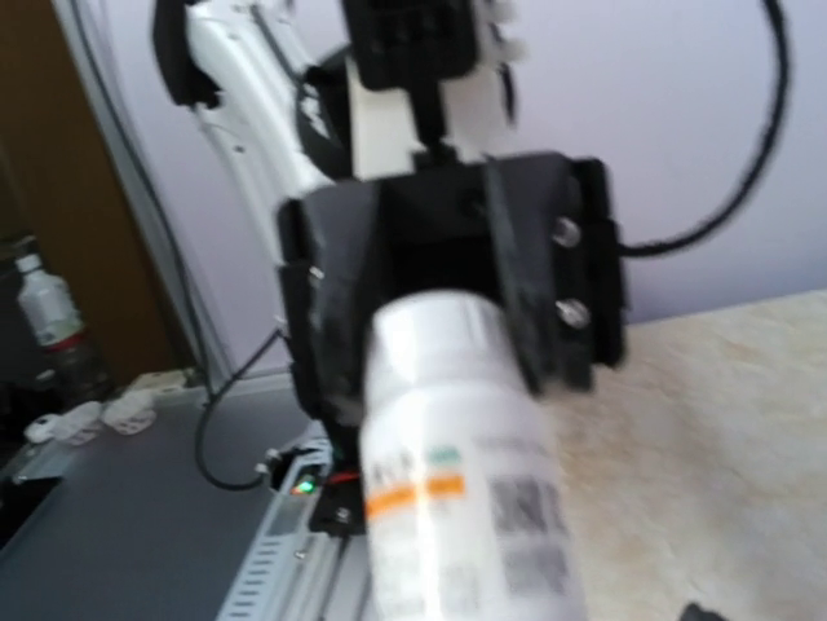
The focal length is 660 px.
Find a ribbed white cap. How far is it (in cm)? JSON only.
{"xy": [437, 337], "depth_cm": 10.7}
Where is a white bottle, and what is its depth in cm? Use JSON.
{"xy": [469, 536], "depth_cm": 9.0}
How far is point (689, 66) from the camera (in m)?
0.61
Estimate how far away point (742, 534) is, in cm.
39.5
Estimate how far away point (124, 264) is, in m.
1.38
